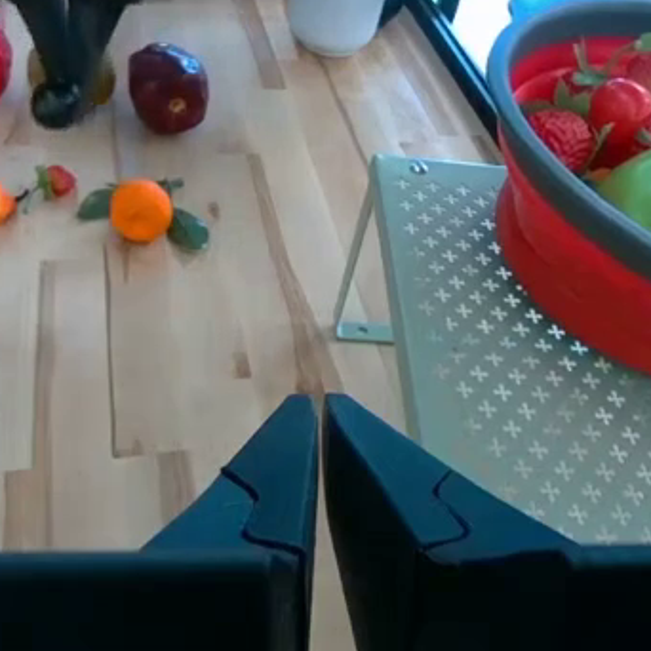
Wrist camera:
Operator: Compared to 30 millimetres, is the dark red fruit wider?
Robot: Yes
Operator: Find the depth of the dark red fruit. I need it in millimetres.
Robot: 487
